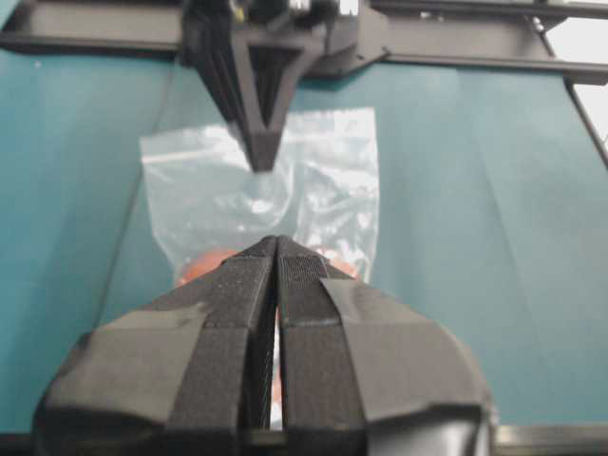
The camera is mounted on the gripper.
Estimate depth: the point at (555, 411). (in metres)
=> 0.412 metres.
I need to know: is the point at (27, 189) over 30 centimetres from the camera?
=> Yes.
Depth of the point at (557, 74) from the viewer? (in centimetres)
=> 76.4 centimetres.
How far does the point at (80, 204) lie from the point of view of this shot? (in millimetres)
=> 559 millimetres.
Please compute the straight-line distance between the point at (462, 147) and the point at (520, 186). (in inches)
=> 3.0 inches.
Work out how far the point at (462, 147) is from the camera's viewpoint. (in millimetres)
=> 639 millimetres.
